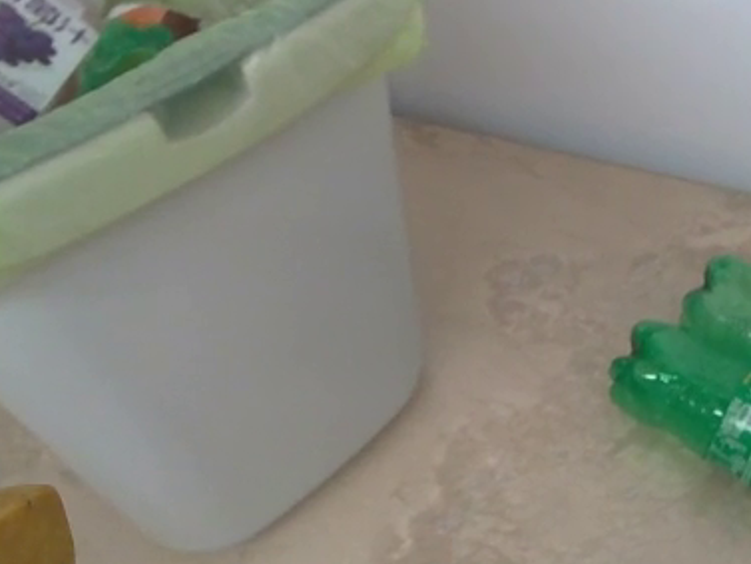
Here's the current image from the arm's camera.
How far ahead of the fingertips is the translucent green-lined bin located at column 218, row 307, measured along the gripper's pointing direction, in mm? Something like 201 millimetres.
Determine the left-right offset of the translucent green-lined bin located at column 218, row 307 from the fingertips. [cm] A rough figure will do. 10 centimetres left, approximately.
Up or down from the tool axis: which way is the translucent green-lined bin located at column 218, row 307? You'd move down.
